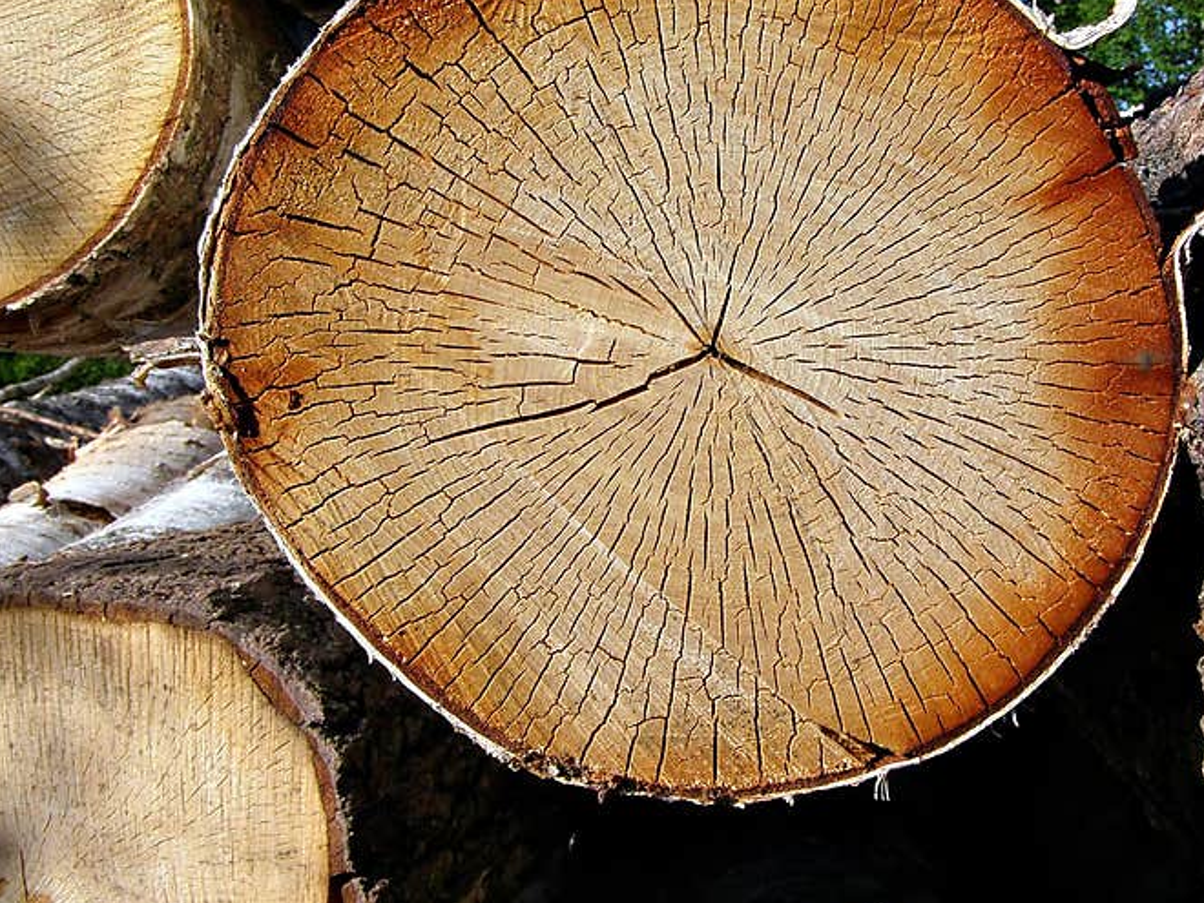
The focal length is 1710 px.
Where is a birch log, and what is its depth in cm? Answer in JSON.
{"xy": [699, 334], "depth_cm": 45.5}
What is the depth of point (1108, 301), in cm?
45.2
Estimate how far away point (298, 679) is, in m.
0.496
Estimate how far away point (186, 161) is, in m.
0.602
